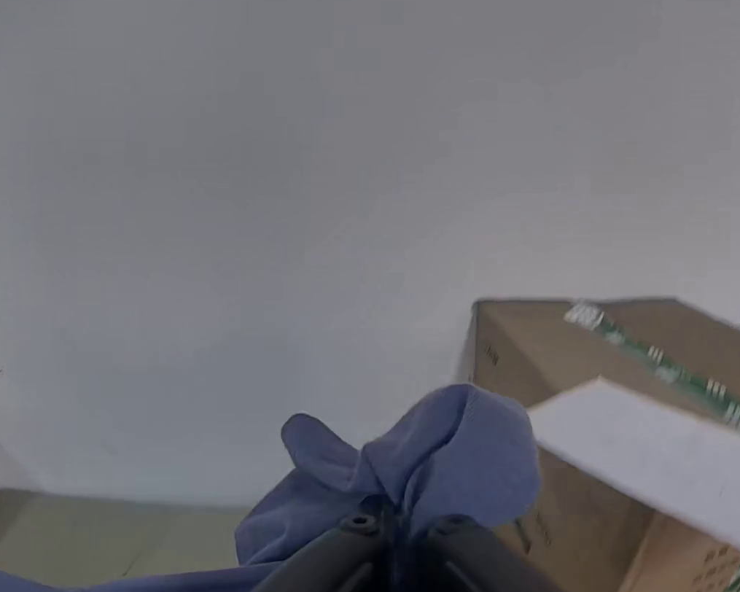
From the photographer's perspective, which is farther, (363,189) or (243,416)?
(243,416)

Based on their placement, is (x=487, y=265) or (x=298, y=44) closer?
(x=298, y=44)

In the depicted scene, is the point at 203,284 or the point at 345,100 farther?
the point at 203,284

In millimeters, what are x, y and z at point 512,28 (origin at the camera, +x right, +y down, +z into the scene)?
(278, -555, 706)

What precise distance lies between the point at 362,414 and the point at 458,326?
0.29 metres

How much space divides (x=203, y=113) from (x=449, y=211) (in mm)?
529

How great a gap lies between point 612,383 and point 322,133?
2.155 ft

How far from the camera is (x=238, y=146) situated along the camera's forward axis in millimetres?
754

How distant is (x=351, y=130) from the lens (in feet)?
2.49

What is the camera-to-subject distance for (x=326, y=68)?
0.72 m

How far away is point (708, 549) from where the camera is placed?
297 mm

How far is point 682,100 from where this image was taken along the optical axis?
2.430 ft

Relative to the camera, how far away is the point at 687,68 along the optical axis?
71.6 cm

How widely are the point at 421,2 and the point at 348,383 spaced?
81.3 cm

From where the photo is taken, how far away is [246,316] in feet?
2.76

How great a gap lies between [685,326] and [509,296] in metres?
0.40

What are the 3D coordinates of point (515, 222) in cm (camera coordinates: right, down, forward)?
(29.8, -15.6, 81.6)

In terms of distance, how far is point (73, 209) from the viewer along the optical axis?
0.76m

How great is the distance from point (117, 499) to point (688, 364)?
1366 millimetres

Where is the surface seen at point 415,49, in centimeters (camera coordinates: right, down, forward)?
(8.0, -48.3, 71.7)

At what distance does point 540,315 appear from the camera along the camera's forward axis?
30.83 inches
